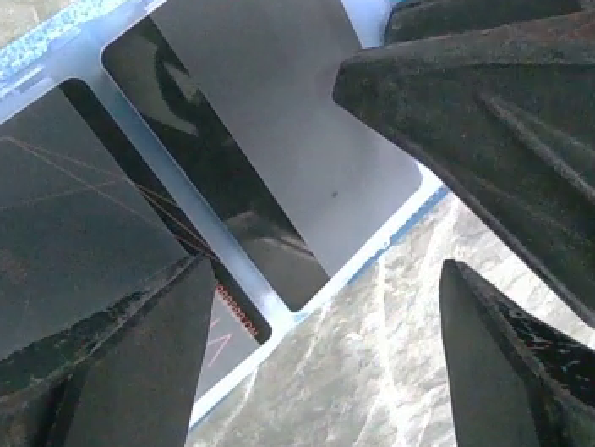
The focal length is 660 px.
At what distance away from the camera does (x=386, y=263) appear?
206 mm

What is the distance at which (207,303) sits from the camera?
0.148 metres

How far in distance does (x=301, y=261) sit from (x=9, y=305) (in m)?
0.069

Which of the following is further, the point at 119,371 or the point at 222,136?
the point at 222,136

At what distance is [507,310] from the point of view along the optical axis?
0.379ft

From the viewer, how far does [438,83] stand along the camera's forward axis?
128mm

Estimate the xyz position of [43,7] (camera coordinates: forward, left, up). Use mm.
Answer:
(129, 49, 42)

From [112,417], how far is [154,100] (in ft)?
0.217

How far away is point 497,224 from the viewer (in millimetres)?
135

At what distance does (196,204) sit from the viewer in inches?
5.92

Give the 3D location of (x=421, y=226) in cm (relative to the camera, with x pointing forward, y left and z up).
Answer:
(20.8, -4.0, -0.1)

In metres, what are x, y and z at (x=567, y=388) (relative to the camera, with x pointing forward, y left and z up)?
(0.079, -0.033, -0.020)

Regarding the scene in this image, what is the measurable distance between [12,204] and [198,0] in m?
0.054

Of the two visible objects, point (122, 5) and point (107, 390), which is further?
point (122, 5)

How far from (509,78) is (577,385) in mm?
59

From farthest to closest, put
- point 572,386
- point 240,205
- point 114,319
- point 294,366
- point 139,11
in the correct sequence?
point 294,366 → point 240,205 → point 139,11 → point 114,319 → point 572,386

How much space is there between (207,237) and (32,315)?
0.130 ft

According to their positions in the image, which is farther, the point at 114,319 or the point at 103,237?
the point at 103,237

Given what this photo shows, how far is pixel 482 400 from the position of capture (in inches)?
4.37

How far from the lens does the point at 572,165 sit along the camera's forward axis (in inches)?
4.58

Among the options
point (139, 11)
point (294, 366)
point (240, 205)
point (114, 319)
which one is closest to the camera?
point (114, 319)

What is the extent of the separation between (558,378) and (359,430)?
0.514ft

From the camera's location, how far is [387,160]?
6.99 inches
